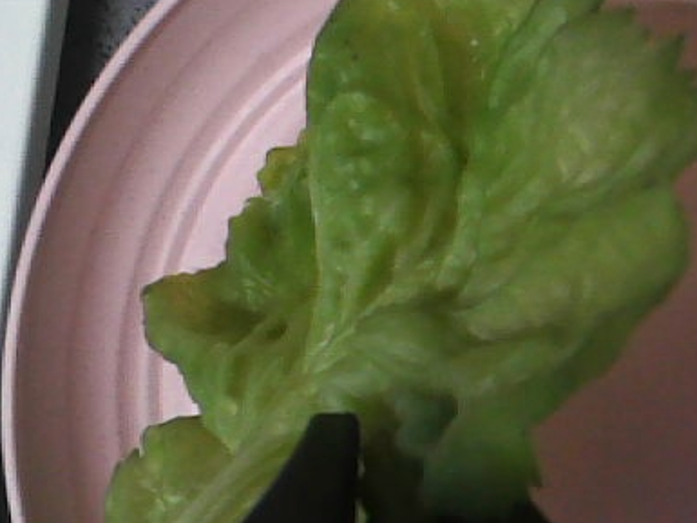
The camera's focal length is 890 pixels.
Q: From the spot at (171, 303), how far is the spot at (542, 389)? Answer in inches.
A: 3.6
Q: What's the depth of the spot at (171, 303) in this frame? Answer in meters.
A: 0.174
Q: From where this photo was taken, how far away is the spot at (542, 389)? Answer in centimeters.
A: 10.1
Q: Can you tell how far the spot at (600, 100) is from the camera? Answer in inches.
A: 4.6
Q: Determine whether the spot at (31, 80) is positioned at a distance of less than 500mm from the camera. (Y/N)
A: Y
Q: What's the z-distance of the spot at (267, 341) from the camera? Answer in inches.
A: 6.1
